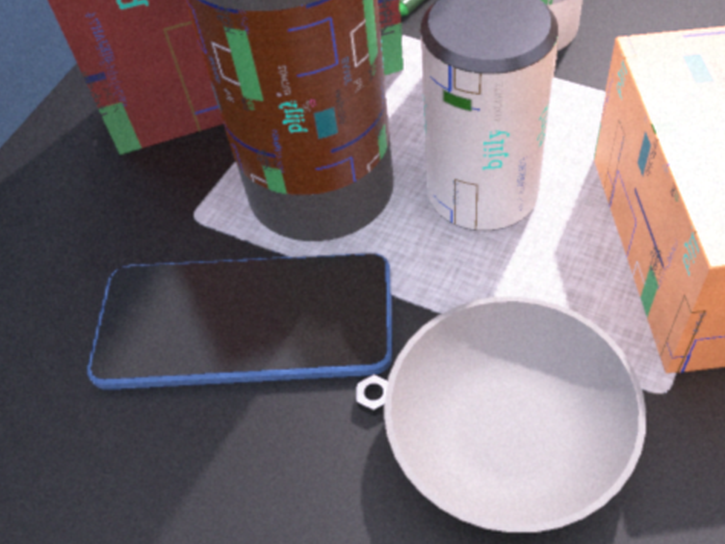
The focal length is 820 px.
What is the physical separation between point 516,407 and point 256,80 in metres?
0.197

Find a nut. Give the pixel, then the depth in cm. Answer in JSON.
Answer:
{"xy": [369, 387], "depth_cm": 40.6}

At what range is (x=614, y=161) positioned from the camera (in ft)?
1.458

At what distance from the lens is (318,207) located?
445 mm

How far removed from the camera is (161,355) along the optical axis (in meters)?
0.424

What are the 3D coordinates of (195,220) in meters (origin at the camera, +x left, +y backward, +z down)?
(0.097, -0.488, -0.030)

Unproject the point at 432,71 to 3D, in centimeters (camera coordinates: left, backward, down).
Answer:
(-3.3, -38.6, -9.6)

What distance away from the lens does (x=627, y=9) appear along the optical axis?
572mm

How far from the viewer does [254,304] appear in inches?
17.20

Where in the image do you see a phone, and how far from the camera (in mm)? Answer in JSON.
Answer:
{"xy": [243, 321], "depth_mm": 431}

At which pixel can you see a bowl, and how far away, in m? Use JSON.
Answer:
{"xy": [514, 414], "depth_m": 0.389}

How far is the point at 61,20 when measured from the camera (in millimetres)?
445

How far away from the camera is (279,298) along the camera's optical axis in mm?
438

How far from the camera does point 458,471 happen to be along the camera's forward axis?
14.70 inches

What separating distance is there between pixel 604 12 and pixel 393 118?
7.21 inches
